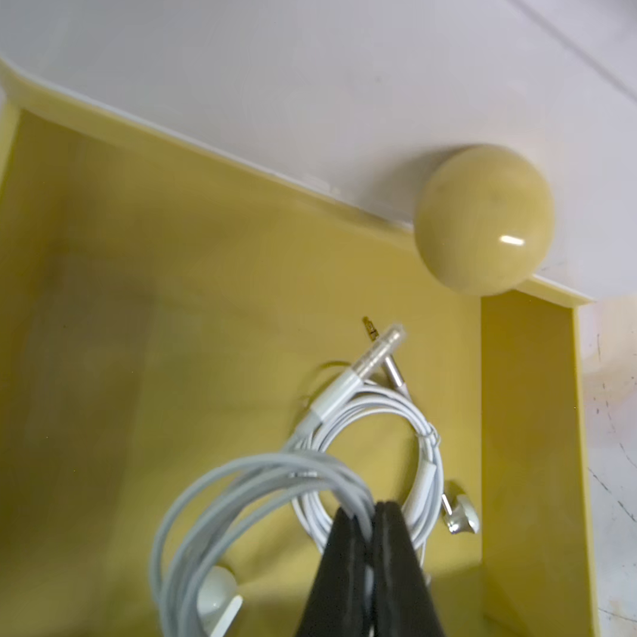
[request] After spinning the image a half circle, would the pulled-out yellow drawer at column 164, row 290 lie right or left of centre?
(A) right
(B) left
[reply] (A) right
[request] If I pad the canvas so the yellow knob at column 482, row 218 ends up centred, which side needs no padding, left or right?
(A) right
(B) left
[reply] (B) left
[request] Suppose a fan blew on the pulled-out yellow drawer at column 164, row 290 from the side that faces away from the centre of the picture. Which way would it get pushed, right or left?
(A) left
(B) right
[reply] (B) right
